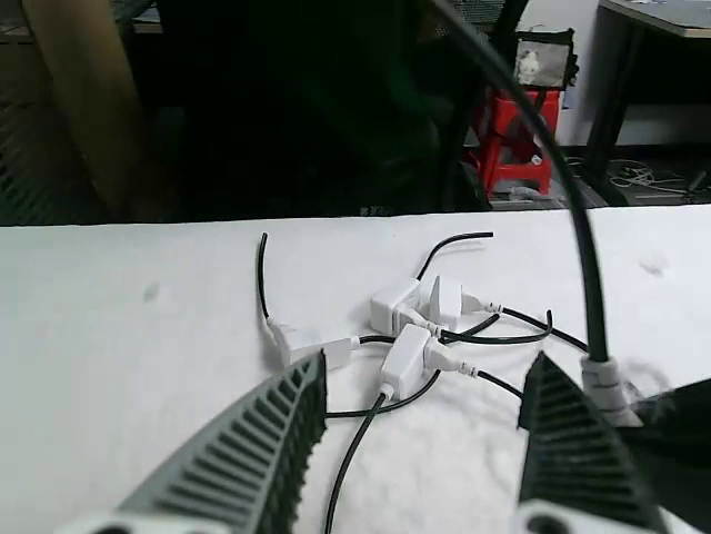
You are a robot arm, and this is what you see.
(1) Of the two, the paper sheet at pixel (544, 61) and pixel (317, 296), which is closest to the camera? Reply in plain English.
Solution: Looking at the paper sheet at pixel (544, 61) and pixel (317, 296), what sits nearer the lens is pixel (317, 296).
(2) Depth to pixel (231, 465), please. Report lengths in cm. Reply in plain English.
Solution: The depth of pixel (231, 465) is 9.0 cm.
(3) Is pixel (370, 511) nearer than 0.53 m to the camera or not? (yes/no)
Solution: yes
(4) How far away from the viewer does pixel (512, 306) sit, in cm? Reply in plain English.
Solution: The camera is separated from pixel (512, 306) by 38.3 cm.
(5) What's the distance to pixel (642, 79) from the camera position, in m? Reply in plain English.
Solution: The camera sees pixel (642, 79) at a depth of 1.657 m.
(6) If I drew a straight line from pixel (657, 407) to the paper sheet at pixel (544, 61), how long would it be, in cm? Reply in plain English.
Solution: The distance separating pixel (657, 407) and the paper sheet at pixel (544, 61) is roughly 145.8 cm.
